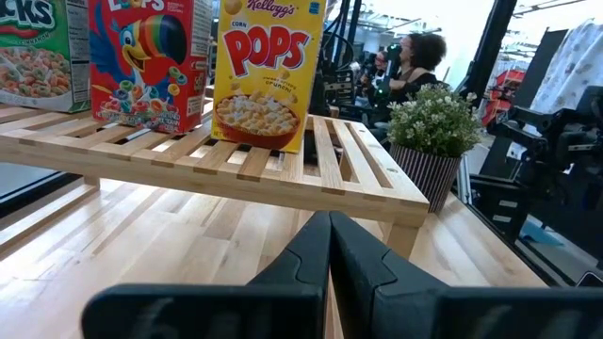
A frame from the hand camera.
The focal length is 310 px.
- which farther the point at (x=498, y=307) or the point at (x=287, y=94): The point at (x=287, y=94)
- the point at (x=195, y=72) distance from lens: 231 millimeters
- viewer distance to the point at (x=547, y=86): 3227 millimeters
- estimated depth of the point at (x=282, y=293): 34 millimeters
